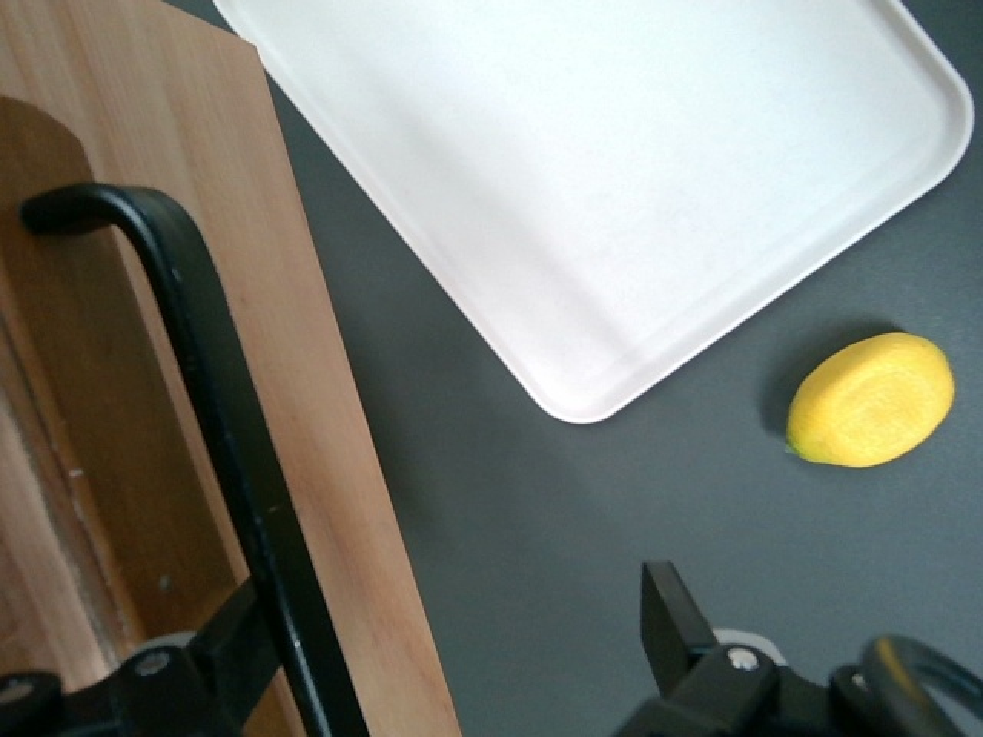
Q: The lemon or the handle @ column 162, row 231: which one is farther away from the camera?
A: The lemon.
